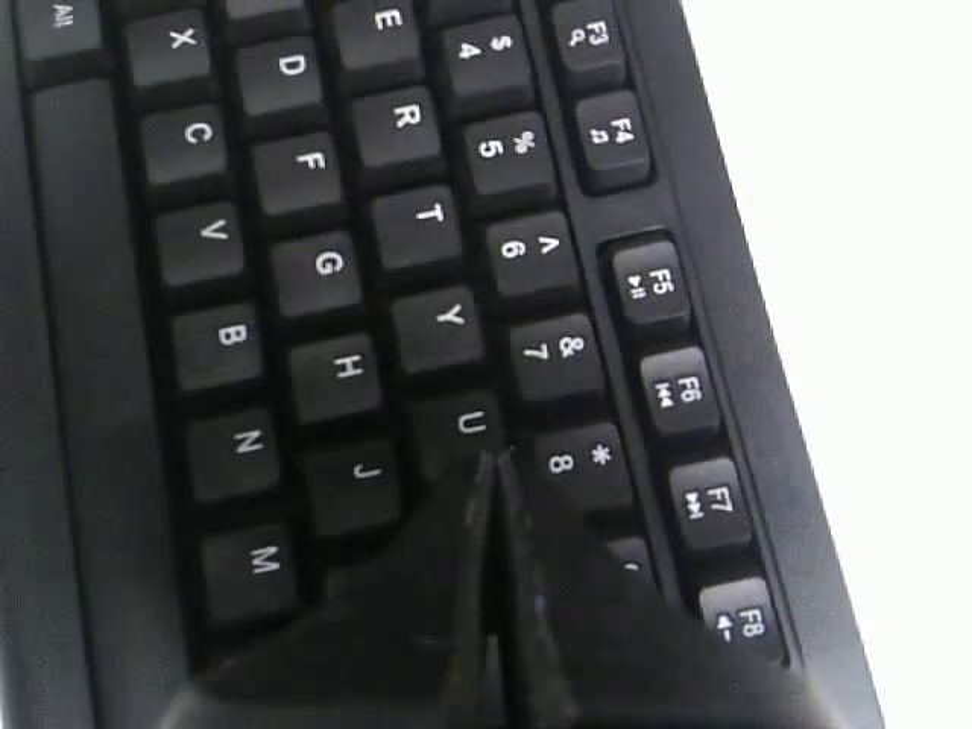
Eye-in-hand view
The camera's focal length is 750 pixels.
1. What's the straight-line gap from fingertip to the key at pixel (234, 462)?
4.6 cm
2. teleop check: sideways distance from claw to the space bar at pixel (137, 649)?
Left 5.8 cm
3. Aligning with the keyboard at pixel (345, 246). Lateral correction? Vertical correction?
Left 2.6 cm and up 4.2 cm
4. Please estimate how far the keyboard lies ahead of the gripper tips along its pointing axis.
3.0 cm
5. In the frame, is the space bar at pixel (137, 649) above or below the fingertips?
Below
